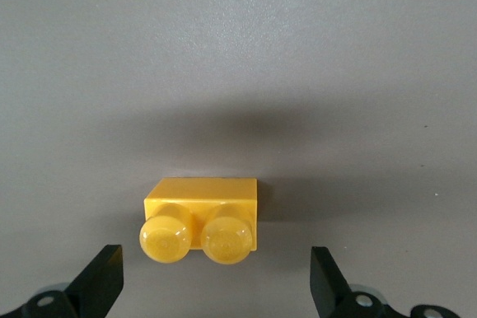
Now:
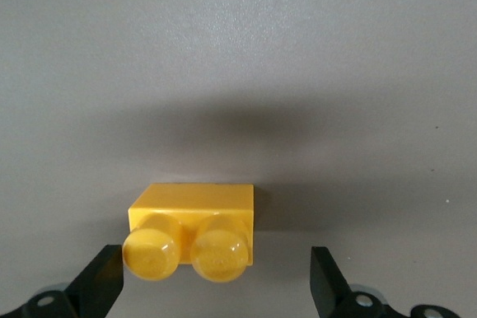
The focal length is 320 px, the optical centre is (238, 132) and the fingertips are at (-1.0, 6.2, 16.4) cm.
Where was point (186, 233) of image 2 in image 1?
[196, 221]
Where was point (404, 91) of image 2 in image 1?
[396, 93]
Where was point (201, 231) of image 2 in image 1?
[210, 218]
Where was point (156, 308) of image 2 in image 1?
[166, 293]
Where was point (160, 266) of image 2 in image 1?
[173, 249]
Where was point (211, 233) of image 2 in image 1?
[219, 219]
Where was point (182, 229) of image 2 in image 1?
[193, 217]
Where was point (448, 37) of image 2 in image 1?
[435, 44]
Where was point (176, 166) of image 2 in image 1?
[186, 162]
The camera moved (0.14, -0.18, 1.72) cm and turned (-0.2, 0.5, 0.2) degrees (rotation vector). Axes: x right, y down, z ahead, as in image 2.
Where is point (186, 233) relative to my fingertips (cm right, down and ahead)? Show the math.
In image 1: (196, 221)
Lens distortion: small
With the camera's turn undone = (196, 221) rotated by (0.2, -0.5, -0.2) degrees = (194, 220)
Parallax in y = 220 − 233 = -13 px
Pixels from centre = 220 − 132 = 88 px
Depth = (focal length × move down − pixels from centre × move ahead) / parallax = (320 × (-0.18) − 88 × 1.72) / (-13) = (-57.6 − 151.36) / (-13) = -208.96 / (-13) = 16.1 cm
Right of the camera = (x − centre x) × depth / focal length = (186 − 238) × 16.1 / 320 = -2.6 cm
Down from the camera = (y − centre y) × depth / focal length = (233 − 132) × 16.1 / 320 = 5.1 cm
Offset = (right, down, depth) − fingertips = (-2.6, 5.1, 16.1) − (-1.0, 6.2, 16.4) = (-1.6, -1.1, -0.3) cm
Would the fingertips close on that exact spot? maybe
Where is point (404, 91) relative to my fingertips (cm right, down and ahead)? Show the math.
In image 1: (396, 93)
Lens distortion: small
With the camera's turn undone = (396, 93) rotated by (0.2, -0.5, -0.2) degrees = (392, 91)
Parallax in x = 392 − 404 = -12 px
Pixels from centre = 392 − 238 = 154 px
Depth = (focal length × move right − pixels from centre × move ahead) / parallax = (320 × 0.14 − 154 × 1.72) / (-12) = (44.8 − 264.88) / (-12) = -220.08 / (-12) = 18.3 cm
Right of the camera = (x − centre x) × depth / focal length = (404 − 238) × 18.3 / 320 = 9.5 cm
Down from the camera = (y − centre y) × depth / focal length = (91 − 132) × 18.3 / 320 = -2.3 cm
Offset = (right, down, depth) − fingertips = (9.5, -2.3, 18.3) − (-1.0, 6.2, 16.4) = (10.5, -8.5, 1.9) cm
Would the fingertips close on that exact spot? no
